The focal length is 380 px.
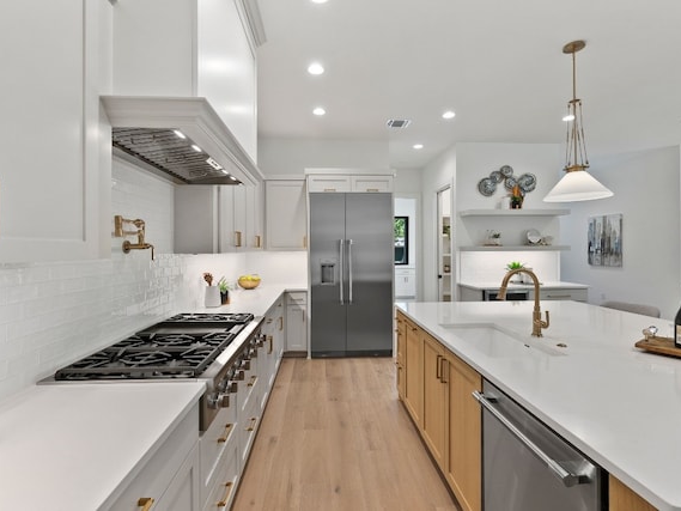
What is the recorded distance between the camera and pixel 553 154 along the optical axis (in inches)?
222

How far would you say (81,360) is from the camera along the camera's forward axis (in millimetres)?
1562

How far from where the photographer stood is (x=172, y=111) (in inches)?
56.8

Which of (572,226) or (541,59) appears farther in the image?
(572,226)

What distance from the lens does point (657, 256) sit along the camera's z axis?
5.95 metres

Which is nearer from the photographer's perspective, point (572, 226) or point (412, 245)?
point (572, 226)

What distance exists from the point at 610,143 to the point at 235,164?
583 centimetres

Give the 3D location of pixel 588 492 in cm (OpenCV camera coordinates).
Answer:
(61, 59, 95)

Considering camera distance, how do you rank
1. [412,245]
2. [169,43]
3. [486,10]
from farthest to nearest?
[412,245]
[486,10]
[169,43]

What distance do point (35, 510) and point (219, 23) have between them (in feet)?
6.46

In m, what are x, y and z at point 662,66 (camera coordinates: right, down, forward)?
(2.75, -1.61, 3.28)

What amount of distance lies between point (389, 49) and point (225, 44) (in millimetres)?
1506

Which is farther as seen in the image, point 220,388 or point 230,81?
point 230,81

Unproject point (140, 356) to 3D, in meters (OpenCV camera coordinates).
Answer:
(-0.86, 0.43, 1.65)

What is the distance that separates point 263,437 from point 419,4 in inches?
122

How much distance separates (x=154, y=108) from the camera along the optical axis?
1.43m

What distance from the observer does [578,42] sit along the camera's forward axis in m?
2.88

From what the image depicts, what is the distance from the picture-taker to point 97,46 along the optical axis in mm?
1214

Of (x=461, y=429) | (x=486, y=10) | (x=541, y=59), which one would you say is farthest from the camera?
(x=541, y=59)

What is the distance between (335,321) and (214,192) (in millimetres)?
2497

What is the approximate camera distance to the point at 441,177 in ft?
20.2

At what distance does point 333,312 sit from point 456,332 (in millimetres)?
2477

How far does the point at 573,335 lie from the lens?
6.69 feet
